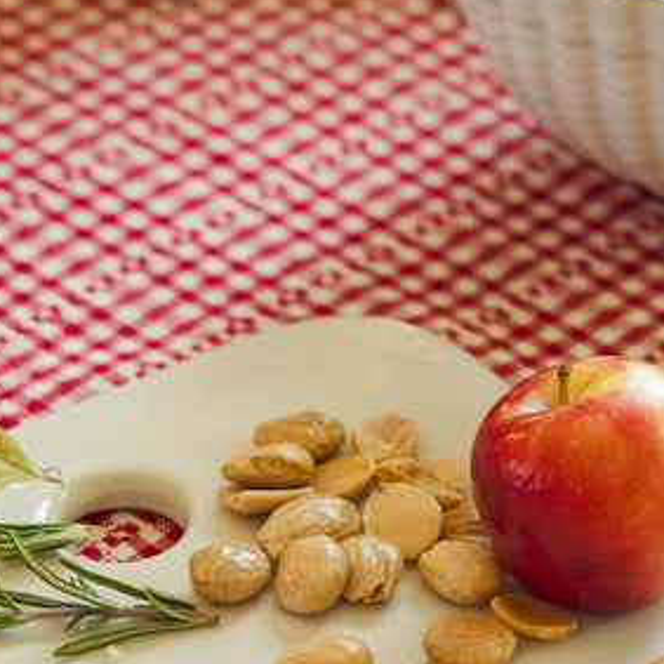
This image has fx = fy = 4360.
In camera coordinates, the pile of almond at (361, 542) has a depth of 102.7 centimetres.
